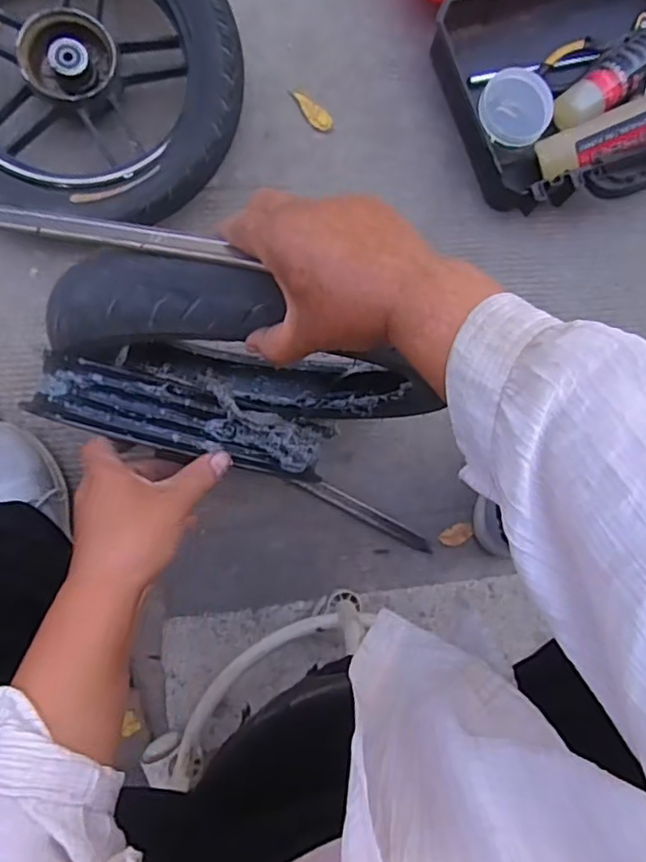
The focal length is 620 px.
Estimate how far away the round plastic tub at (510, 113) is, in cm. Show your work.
Endpoints: (515, 67), (515, 149)
Real size: about 9.7 cm
Size in pixels = 149 - 67 = 82 px
Distance = focal length * real size / size in pixels = 620 * 9.7 / 82 = 73.3 cm
